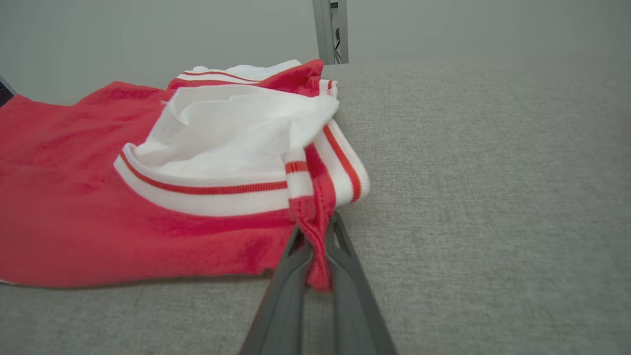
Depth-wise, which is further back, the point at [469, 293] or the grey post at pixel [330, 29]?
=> The grey post at pixel [330, 29]
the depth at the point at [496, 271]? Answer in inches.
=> 3.8 in
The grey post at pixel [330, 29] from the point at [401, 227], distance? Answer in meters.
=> 0.558 m
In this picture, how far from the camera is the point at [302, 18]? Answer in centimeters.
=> 51.0 cm
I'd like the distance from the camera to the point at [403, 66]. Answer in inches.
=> 10.2 in
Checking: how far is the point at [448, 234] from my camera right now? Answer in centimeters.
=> 11.0 cm
